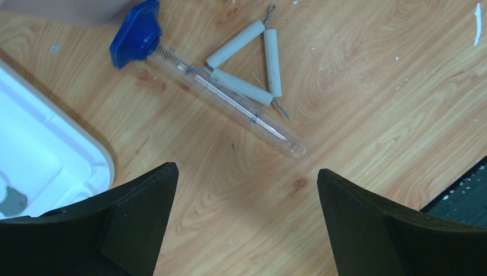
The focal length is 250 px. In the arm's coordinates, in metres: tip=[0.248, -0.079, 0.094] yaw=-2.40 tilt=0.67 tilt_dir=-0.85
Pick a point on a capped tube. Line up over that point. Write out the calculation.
Capped tube: at (241, 110)
Spot straight below the gripper: (246, 142)
Offset right in the image ≈ -0.005 m
Offset up in the image ≈ 0.030 m
Image right, in the arm's axes = (cos(yaw), sin(yaw)) = (cos(-2.40), sin(-2.40)) = (-0.737, -0.675)
Image up, in the arm's axes = (-sin(yaw), cos(yaw)) = (0.675, -0.737)
Move = offset right × image right + offset up × image up = -0.005 × (-0.737, -0.675) + 0.030 × (0.675, -0.737) = (0.024, -0.019) m
New position = tip + move = (0.248, -0.079) + (0.024, -0.019) = (0.272, -0.098) m
Distance to move = √(0.024² + (-0.019)²) = 0.031 m
Lined up already (within 0.02 m)? 0.031 ≥ 0.02, so no
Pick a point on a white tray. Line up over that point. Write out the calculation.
White tray: at (40, 150)
Spot straight below the gripper: (246, 142)
Offset right in the image ≈ -0.186 m
Offset up in the image ≈ -0.010 m
Image right, in the arm's axes = (cos(yaw), sin(yaw)) = (cos(-2.40), sin(-2.40)) = (-0.737, -0.675)
Image up, in the arm's axes = (-sin(yaw), cos(yaw)) = (0.675, -0.737)
Move = offset right × image right + offset up × image up = -0.186 × (-0.737, -0.675) + (-0.010) × (0.675, -0.737) = (0.130, 0.133) m
New position = tip + move = (0.248, -0.079) + (0.130, 0.133) = (0.378, 0.054) m
Distance to move = √(0.130² + 0.133²) = 0.186 m
Lined up already (within 0.02 m)? 0.186 ≥ 0.02, so no
